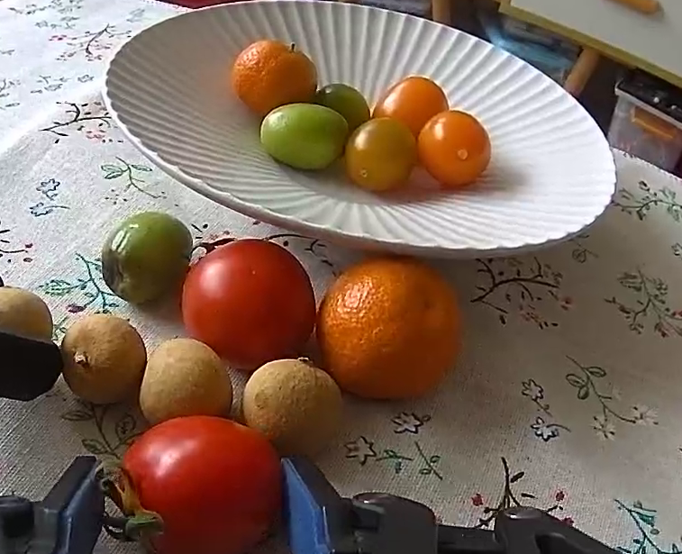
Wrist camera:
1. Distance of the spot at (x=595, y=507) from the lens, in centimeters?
That's 18.3 centimeters.
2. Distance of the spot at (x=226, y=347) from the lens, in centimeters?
That's 18.3 centimeters.
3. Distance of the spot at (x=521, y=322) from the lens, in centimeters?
That's 23.7 centimeters.
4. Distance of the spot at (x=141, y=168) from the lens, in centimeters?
That's 26.7 centimeters.
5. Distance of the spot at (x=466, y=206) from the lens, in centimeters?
That's 25.4 centimeters.
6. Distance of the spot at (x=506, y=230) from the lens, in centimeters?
That's 22.0 centimeters.
